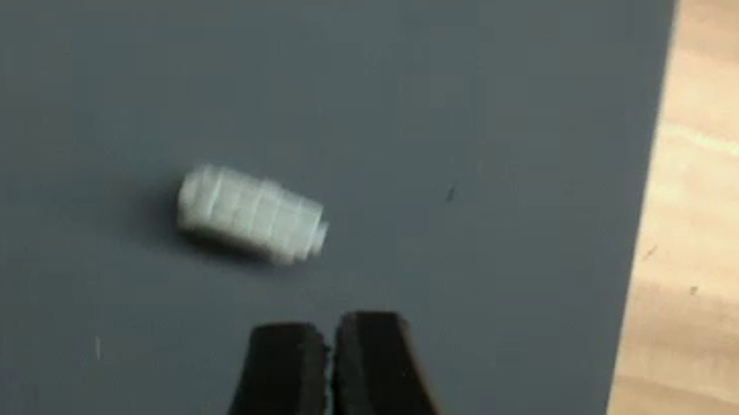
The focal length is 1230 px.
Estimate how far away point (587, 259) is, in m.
0.282
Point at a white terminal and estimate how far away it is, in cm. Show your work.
Location: (247, 212)
Edge pixels: (182, 190), (322, 239)
Span in the image = √((322 − 182)² + (239 − 190)²) = 148 px
Real span ≈ 3.0 cm
Distance = focal length × real span ÷ span in the image = 1230 × 3.0 ÷ 148 = 24.9 cm
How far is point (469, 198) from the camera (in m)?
0.277
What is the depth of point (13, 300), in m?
0.247
